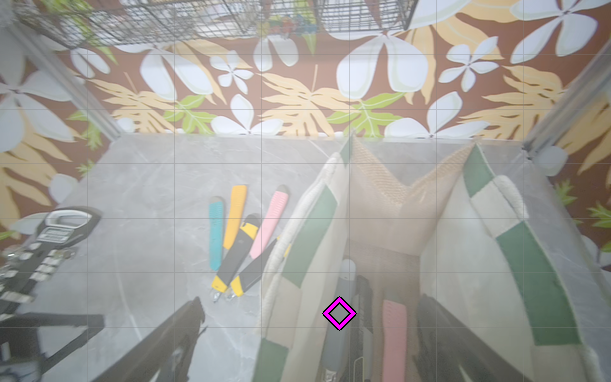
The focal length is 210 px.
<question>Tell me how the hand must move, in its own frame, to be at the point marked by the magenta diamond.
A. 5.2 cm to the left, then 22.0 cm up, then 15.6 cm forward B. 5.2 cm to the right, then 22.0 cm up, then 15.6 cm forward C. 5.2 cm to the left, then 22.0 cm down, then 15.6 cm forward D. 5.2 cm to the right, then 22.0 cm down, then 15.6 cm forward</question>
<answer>D</answer>
